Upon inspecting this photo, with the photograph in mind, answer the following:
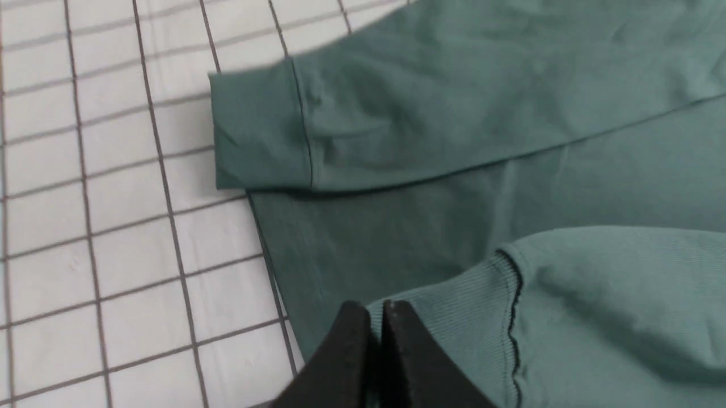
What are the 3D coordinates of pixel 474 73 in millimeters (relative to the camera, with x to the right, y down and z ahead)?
(76, -96, 360)

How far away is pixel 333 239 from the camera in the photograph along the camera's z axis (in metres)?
0.318

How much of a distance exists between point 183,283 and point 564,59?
0.971ft

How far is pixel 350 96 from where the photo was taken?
1.156ft

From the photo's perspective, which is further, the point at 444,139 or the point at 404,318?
the point at 444,139

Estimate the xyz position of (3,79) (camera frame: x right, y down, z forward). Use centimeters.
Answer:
(-26.1, -9.5, 36.9)

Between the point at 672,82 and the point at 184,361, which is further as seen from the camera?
the point at 672,82

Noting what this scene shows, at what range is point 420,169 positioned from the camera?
331mm

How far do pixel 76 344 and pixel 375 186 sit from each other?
199 mm

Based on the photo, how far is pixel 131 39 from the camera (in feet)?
1.256

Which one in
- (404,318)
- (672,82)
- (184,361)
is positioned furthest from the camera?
(672,82)

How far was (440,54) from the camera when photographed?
1.205 ft

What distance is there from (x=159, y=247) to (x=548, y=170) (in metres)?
0.251

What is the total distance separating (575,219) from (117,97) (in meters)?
0.321

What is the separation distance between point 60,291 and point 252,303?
4.53 inches

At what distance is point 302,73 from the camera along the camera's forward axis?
0.350 metres

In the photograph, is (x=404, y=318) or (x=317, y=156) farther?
(x=317, y=156)

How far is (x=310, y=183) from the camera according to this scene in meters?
0.327

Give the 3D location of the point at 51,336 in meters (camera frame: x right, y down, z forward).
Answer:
(-0.182, 0.073, 0.298)

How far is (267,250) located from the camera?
317 millimetres

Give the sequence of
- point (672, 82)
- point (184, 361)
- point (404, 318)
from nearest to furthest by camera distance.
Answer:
point (404, 318) → point (184, 361) → point (672, 82)

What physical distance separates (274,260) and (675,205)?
0.252m

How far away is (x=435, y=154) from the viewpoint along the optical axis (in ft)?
1.099
